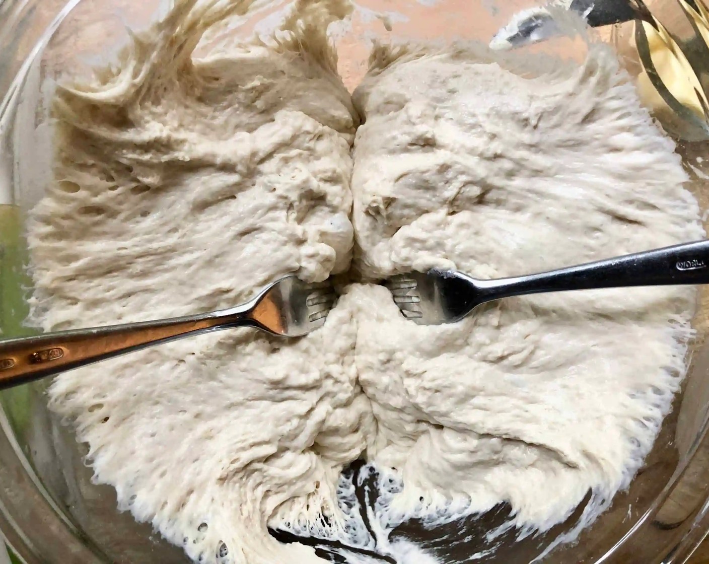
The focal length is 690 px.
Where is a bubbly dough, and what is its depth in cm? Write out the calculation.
Position in the image: (512, 221)
Opposite edges: (483, 55), (537, 526)
Size in pixels = sqrt((537 - 483)**2 + (526 - 55)**2) = 474 px
Actual size ~ 21.0 cm
Depth = focal length * actual size / size in pixels = 690 * 21.0 / 474 = 30.6 cm
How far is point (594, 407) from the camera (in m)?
0.30
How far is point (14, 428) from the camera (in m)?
0.27
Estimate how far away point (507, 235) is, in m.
0.31
